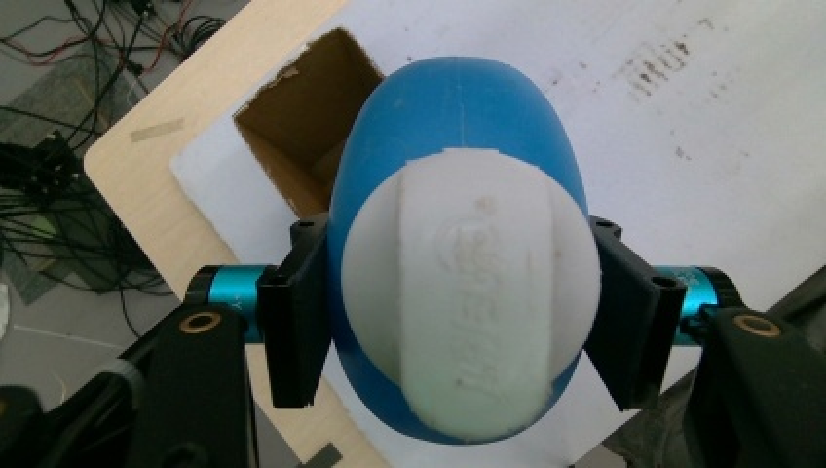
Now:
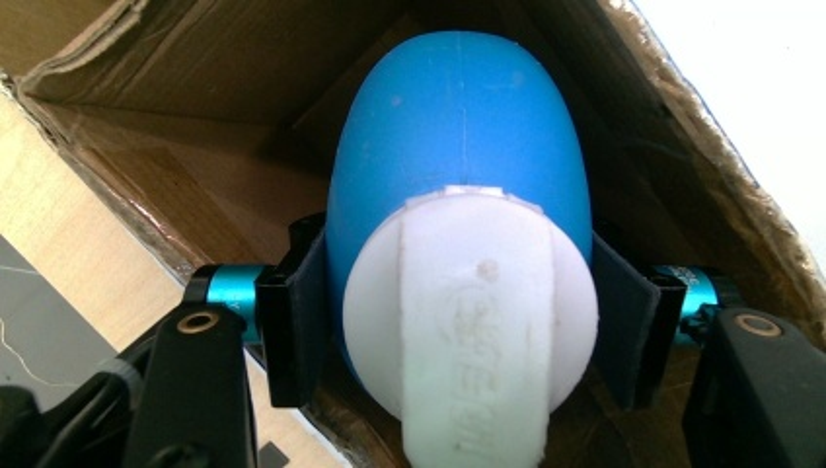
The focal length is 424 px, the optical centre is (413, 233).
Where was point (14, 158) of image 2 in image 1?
[195, 249]
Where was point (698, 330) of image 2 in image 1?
on the gripper
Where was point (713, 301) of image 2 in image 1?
on the gripper
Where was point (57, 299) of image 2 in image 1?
hidden
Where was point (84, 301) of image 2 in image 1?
hidden
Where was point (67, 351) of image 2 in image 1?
hidden
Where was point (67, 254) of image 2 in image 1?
hidden
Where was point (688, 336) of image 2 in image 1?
on the gripper
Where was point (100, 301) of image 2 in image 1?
hidden
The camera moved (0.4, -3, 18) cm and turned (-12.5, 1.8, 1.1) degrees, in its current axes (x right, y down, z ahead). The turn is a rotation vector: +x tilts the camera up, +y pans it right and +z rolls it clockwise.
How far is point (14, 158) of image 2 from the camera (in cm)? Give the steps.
Match in image 1: (195, 249)
Lens distortion: small
With the camera's turn undone = (195, 249) rotated by (12.5, -1.8, -1.1) degrees = (174, 160)
Parallax in x = 174 - 14 = 160 px
Pixels from centre = 174 - 413 = -239 px
Depth = (focal length · move right - pixels from centre · move ahead) / parallax = (424 · 0.4 - (-239) · 18) / 160 = (169.6 - (-4302)) / 160 = 4471.6 / 160 = 27.9 cm
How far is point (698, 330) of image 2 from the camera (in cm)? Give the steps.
Match in image 1: it moves with the camera, so can't triangulate
Depth ≈ 7.6 cm
